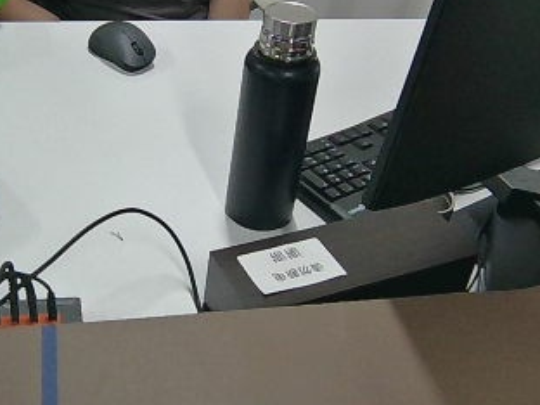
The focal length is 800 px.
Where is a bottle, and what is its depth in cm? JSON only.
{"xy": [279, 66], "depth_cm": 71.0}
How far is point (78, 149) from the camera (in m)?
0.903
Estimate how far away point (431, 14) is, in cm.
52.4
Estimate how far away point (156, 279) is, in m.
0.744
